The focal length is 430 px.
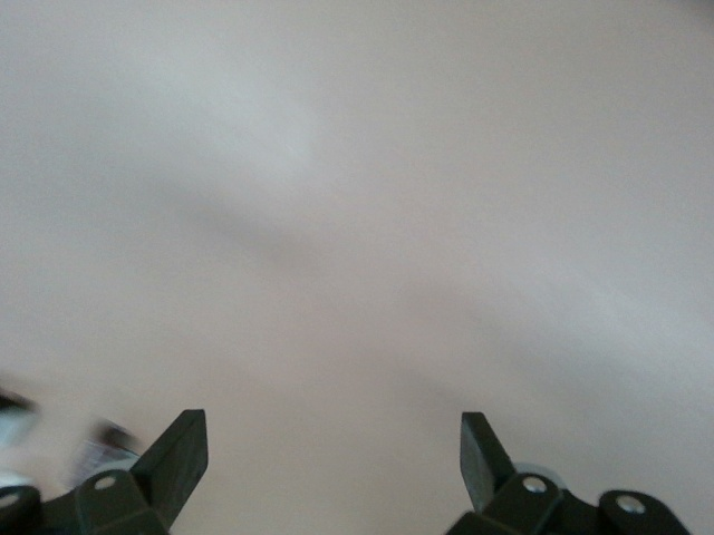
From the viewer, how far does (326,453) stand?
40.1 cm

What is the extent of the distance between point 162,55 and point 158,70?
13mm

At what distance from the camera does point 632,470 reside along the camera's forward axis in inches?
14.90

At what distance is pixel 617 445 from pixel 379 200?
0.983 feet

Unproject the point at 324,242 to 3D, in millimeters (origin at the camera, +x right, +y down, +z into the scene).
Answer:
(-32, -26, 377)

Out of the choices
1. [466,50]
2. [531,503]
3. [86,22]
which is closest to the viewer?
[531,503]

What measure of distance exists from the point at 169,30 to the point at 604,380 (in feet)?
1.575

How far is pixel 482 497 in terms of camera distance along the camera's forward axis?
123 mm

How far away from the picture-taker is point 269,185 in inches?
14.77

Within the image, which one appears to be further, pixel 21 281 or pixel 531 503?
pixel 21 281

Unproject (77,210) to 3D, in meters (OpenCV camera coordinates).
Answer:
(-0.260, -0.057, 0.394)

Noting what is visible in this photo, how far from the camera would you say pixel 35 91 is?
0.383 m

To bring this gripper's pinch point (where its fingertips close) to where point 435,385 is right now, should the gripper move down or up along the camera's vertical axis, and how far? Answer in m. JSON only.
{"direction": "down", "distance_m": 0.038}

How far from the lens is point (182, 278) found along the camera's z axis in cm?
39.3

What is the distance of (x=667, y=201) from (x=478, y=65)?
190 millimetres

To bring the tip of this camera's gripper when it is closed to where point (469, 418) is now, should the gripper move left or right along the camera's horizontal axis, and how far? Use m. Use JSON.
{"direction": "right", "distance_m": 0.046}

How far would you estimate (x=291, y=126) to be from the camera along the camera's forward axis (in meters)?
0.367

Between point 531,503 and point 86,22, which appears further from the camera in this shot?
point 86,22

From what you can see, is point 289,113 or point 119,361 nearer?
point 289,113

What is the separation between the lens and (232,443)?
0.408 metres

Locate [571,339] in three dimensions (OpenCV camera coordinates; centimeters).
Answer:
(18.1, 5.8, 36.9)

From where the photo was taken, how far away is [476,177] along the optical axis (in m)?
0.359

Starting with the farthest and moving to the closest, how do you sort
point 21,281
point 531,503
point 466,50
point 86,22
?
1. point 21,281
2. point 86,22
3. point 466,50
4. point 531,503

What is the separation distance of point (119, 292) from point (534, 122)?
395 millimetres

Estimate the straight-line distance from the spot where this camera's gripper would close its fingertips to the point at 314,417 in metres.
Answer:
0.247

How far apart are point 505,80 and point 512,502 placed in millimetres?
335

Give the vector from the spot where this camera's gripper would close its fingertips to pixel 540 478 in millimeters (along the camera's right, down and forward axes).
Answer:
(55, -11, -59)
